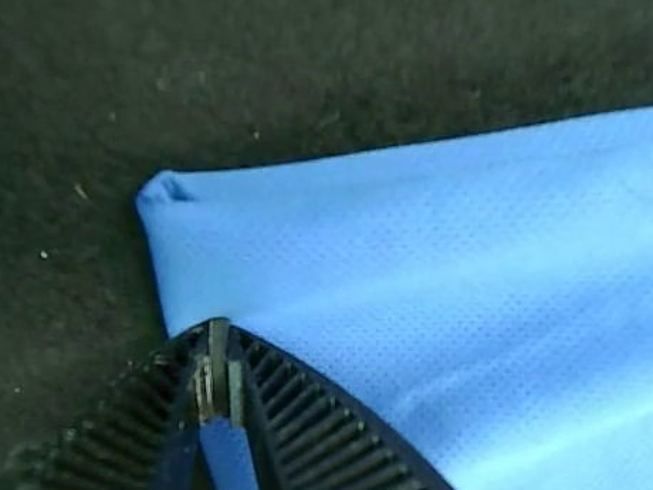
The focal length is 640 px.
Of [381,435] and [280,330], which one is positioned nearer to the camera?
[381,435]

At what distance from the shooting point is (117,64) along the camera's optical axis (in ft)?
0.408

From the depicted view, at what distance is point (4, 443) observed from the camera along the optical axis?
0.145m

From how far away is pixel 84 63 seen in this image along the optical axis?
0.403 feet

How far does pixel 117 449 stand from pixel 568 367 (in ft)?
0.351

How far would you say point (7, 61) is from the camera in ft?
0.395

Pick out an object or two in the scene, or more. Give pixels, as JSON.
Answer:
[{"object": "blue shirt", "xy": [481, 304]}]

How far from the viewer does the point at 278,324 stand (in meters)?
0.136

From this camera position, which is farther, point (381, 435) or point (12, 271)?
point (12, 271)

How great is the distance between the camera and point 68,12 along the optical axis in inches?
4.70

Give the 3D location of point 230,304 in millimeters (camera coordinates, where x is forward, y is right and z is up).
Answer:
(132, -20, -12)

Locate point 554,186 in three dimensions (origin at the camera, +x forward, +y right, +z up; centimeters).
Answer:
(14.4, 4.9, 1.3)

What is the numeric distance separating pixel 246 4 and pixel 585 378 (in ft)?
0.371

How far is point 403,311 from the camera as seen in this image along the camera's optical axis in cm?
14.4

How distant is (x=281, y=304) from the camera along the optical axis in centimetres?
13.6

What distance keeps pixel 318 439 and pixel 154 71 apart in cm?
7.7

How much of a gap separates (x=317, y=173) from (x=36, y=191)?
58 millimetres
